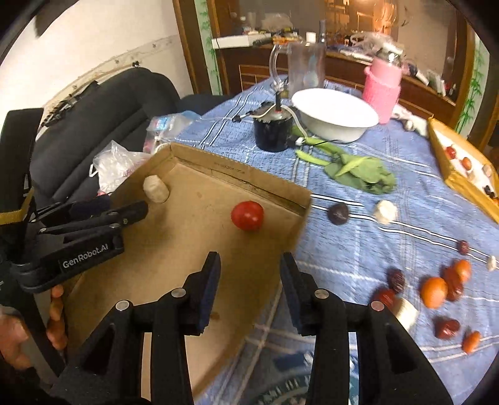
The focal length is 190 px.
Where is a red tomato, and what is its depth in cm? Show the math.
Position in the image: (247, 215)
Opposite edges: (230, 216), (263, 216)
Span in the image = 263 - 230 = 33 px
Real span ≈ 3.2 cm
Depth = focal length · real span / span in the image = 190 · 3.2 / 33 = 18.4 cm
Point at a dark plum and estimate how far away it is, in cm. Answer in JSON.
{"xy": [338, 213], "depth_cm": 18.5}
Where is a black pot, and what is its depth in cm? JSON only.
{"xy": [273, 132], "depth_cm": 24.5}
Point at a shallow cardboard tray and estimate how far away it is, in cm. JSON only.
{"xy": [218, 169], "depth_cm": 23.1}
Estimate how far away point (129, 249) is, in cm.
18.7
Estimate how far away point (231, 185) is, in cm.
23.3
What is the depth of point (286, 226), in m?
0.197
